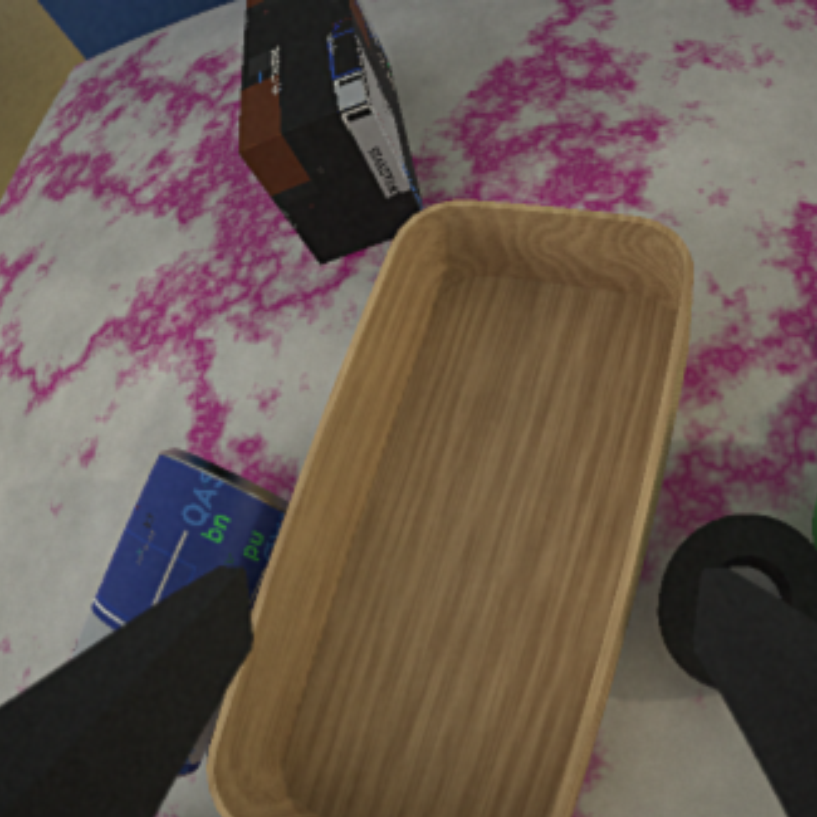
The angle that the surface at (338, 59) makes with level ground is 0°.
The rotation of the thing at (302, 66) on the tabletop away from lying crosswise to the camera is 80°.
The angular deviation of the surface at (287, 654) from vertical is 0°.
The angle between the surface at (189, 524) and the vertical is 67°.
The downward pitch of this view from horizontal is 59°.
